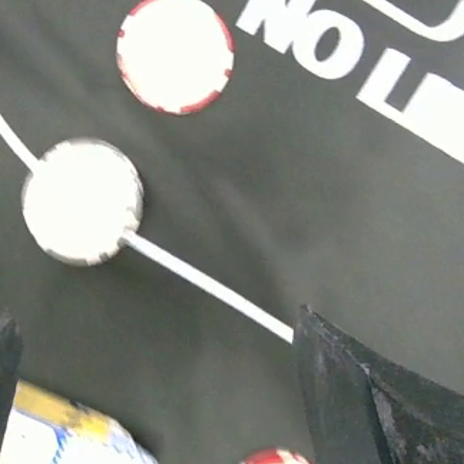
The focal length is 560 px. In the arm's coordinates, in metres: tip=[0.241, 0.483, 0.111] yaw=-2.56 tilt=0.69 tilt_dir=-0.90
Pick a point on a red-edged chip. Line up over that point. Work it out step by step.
Red-edged chip: pixel (176, 53)
Where the gripper would land: (180, 261)
Offset right in the image ≈ 0.001 m
Offset up in the image ≈ 0.080 m
Image right, in the arm's axes = (cos(yaw), sin(yaw)) = (cos(-2.56), sin(-2.56)) = (-0.836, -0.549)
Image up, in the arm's axes = (-sin(yaw), cos(yaw)) = (0.549, -0.836)
Move = offset right · image right + offset up · image up = 0.001 · (-0.836, -0.549) + 0.080 · (0.549, -0.836) = (0.043, -0.067) m
Target = tip + move = (0.241, 0.483) + (0.043, -0.067) = (0.284, 0.416) m
Distance to move = √(0.043² + (-0.067)²) = 0.080 m
Lined up to begin with (within 0.02 m)? 0.080 ≥ 0.02, so no
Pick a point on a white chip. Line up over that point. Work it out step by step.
White chip: pixel (82, 202)
Where the gripper would land: (180, 261)
Offset right in the image ≈ -0.034 m
Offset up in the image ≈ 0.027 m
Image right, in the arm's axes = (cos(yaw), sin(yaw)) = (cos(-2.56), sin(-2.56)) = (-0.836, -0.549)
Image up, in the arm's axes = (-sin(yaw), cos(yaw)) = (0.549, -0.836)
Move = offset right · image right + offset up · image up = -0.034 · (-0.836, -0.549) + 0.027 · (0.549, -0.836) = (0.043, -0.004) m
Target = tip + move = (0.241, 0.483) + (0.043, -0.004) = (0.284, 0.479) m
Distance to move = √(0.043² + (-0.004)²) = 0.043 m
Lined up to begin with (within 0.02 m)? 0.043 ≥ 0.02, so no
